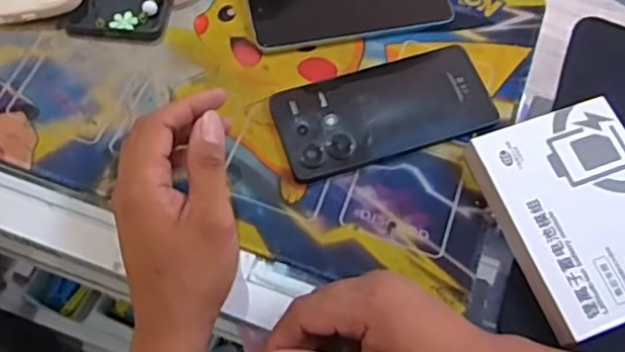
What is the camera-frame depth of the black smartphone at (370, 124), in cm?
48.0
